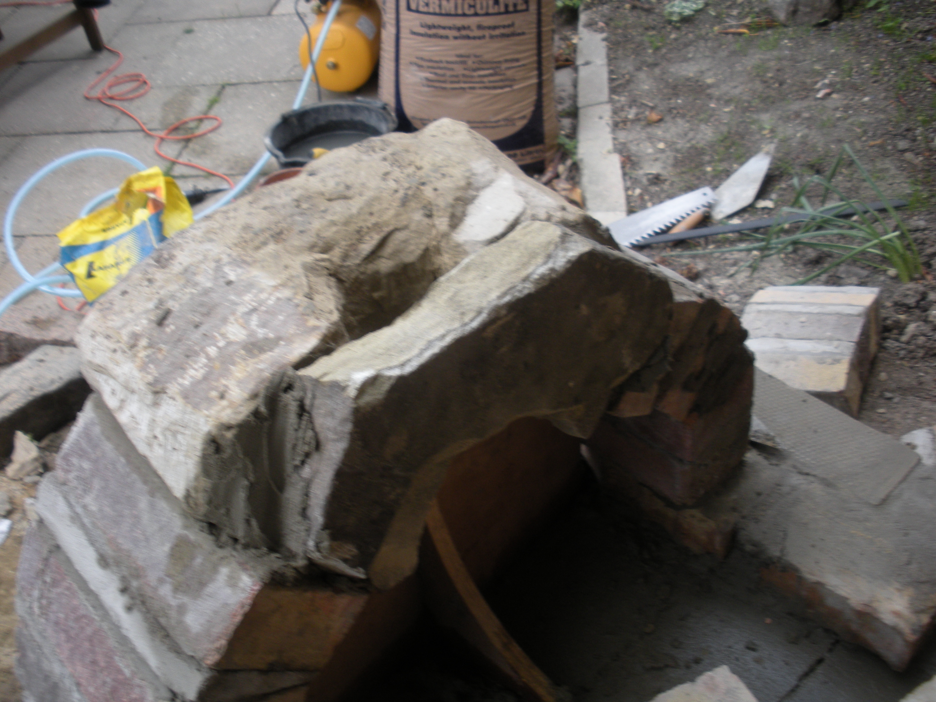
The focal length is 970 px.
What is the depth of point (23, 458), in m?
1.634
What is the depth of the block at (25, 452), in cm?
166.2
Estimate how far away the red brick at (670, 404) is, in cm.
114.8
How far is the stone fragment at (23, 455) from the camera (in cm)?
166.2
